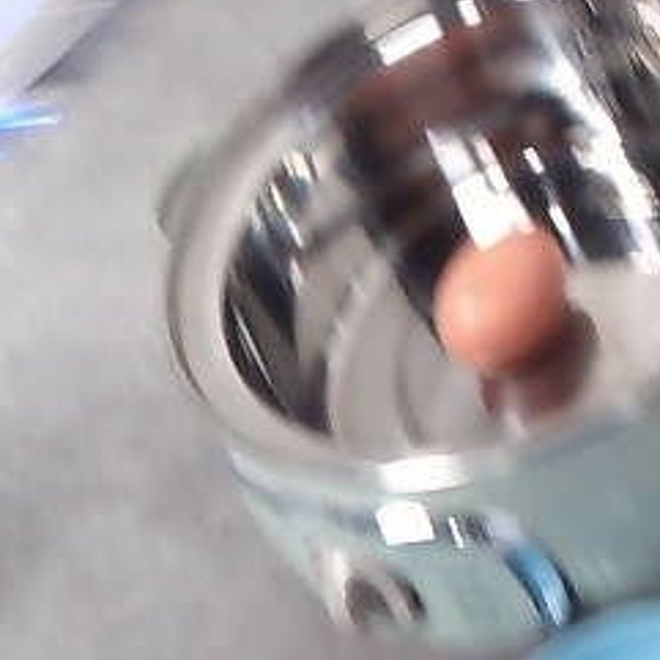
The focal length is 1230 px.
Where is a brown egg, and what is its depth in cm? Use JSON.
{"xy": [499, 297], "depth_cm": 44.0}
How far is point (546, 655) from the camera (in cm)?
38.4
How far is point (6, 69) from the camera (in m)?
0.89
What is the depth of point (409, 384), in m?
0.49
